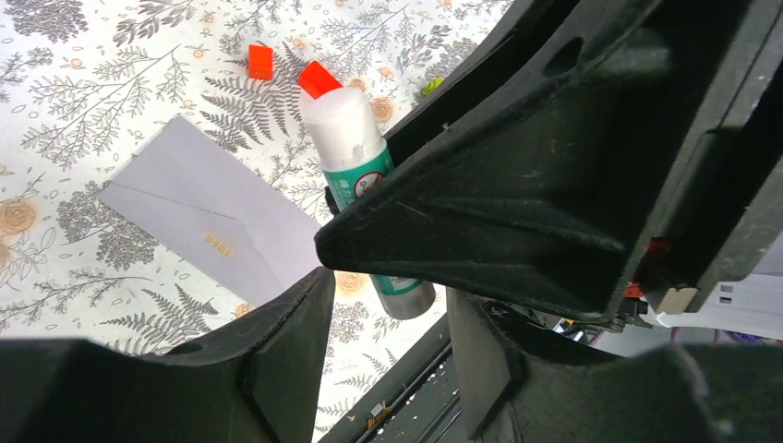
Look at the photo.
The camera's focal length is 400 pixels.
What's the forward offset of the envelope from the fingertips along the tool axis? Reply in plain English. -> Estimated 0.197 m.
I need to line up with the envelope. How far sideways? Reply in plain English. -> Approximately 0.205 m to the left.
What lateral offset separates the glue stick from the gripper's fingertips? Reply in plain English. -> 0.009 m to the left to line up with the glue stick.
Say how far the tool tip is from the small white cap. Reply in plain English. -> It measures 0.070 m.
